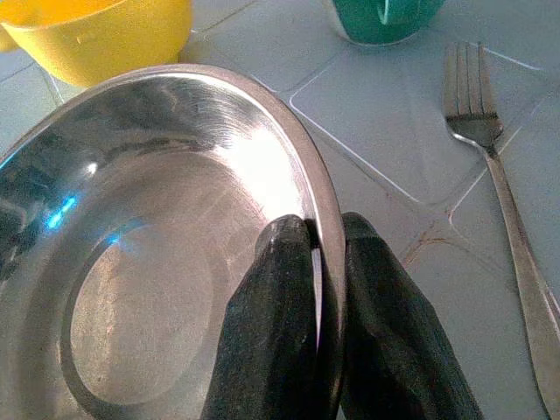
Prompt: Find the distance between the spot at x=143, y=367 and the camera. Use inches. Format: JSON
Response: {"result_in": 4.8}

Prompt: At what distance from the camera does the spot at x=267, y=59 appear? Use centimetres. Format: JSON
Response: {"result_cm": 24.4}

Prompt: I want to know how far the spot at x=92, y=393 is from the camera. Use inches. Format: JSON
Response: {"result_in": 4.9}

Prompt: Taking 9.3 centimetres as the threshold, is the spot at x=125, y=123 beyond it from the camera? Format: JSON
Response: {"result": true}

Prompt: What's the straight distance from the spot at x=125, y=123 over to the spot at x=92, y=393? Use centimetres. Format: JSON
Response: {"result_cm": 10.3}

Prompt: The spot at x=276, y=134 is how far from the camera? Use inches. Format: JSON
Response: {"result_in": 3.8}

